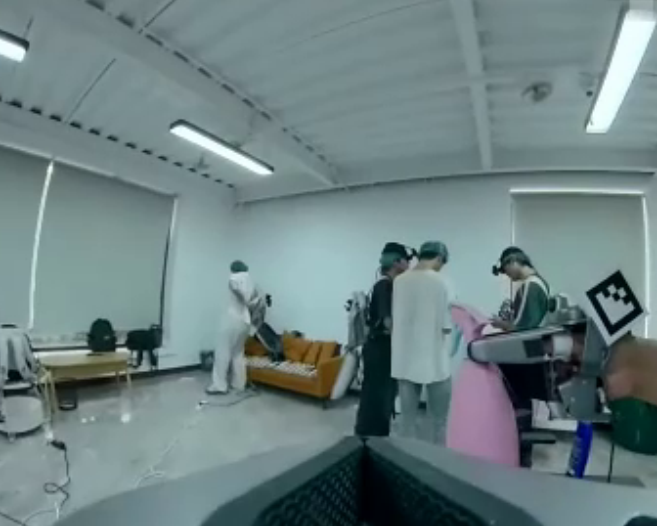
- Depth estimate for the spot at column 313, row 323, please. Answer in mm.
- 4173 millimetres
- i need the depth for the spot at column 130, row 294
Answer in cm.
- 394.1 centimetres
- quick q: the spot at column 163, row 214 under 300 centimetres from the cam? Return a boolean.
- False
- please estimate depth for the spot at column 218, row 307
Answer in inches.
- 194.6 inches
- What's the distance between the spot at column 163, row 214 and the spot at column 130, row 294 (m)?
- 1.286 metres
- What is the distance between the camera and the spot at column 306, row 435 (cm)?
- 249.8 centimetres
